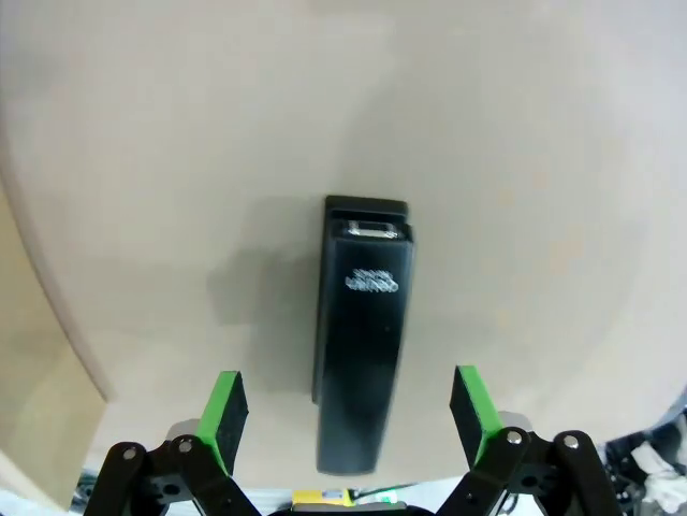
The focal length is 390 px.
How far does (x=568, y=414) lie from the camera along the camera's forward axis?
0.793 ft

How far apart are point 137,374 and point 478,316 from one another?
191 mm

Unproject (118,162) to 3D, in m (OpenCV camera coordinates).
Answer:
(-0.092, -0.042, 0.136)

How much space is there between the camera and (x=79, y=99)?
0.394 feet

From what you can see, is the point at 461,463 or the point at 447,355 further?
the point at 461,463

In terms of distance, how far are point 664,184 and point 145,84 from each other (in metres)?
0.243

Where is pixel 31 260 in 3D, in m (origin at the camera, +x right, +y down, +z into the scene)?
(-0.163, -0.003, 0.156)

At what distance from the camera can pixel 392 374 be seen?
0.140 meters

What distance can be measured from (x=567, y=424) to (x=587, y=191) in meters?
0.194

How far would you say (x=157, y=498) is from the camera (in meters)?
0.086

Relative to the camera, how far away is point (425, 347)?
7.60 inches

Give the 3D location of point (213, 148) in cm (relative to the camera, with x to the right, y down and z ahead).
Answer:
(-4.9, -4.4, 13.7)

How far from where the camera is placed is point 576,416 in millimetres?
245

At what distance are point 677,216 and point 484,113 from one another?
0.139 metres

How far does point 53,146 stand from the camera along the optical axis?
0.421ft

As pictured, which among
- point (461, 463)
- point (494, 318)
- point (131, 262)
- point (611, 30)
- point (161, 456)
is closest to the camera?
point (161, 456)

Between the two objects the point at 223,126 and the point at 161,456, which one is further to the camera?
the point at 223,126

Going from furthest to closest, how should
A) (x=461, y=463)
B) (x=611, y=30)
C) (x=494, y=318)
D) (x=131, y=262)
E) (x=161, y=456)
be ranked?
(x=461, y=463)
(x=494, y=318)
(x=131, y=262)
(x=611, y=30)
(x=161, y=456)

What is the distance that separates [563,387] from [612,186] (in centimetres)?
14.0

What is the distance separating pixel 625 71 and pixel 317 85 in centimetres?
13.2

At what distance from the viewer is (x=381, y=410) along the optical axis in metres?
0.146

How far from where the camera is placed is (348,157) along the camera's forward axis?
5.56 inches

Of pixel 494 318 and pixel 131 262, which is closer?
pixel 131 262
